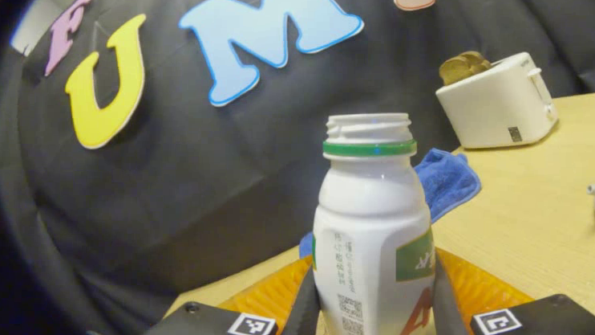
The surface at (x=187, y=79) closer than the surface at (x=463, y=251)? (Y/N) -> N
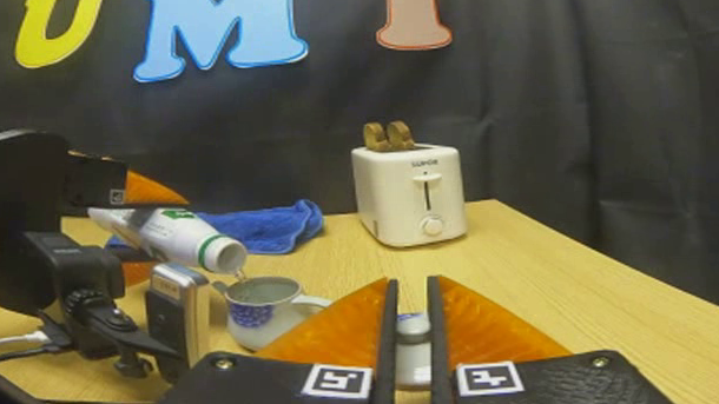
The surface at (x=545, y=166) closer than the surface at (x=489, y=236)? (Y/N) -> N
